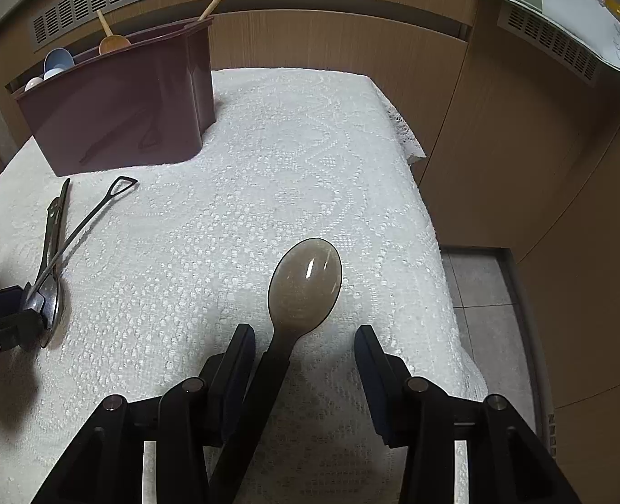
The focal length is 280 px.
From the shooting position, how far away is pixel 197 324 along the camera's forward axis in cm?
12.7

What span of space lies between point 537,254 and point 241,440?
2.726 ft

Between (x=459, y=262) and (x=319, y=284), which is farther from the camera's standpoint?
(x=459, y=262)

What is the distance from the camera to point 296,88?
0.943 ft

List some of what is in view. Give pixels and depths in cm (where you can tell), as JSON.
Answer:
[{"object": "brown translucent spoon", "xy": [302, 286], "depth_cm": 12.9}, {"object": "lace-covered tabletop", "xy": [259, 168]}]

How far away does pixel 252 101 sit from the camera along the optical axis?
26.3cm

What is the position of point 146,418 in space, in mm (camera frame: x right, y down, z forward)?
(-50, 51, 63)

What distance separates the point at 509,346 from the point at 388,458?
80.3 centimetres

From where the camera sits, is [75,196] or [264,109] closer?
[75,196]

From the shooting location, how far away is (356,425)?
10.4 centimetres

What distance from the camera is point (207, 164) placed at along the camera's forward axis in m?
0.197

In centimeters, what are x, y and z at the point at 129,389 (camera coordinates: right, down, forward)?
(-8.8, 6.7, 10.2)

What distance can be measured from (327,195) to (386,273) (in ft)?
0.219

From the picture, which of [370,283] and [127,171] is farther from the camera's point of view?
[127,171]

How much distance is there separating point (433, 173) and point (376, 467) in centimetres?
52.7

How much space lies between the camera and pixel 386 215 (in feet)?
0.578

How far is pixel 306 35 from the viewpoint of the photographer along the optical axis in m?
0.304

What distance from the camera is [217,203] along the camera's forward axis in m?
0.173
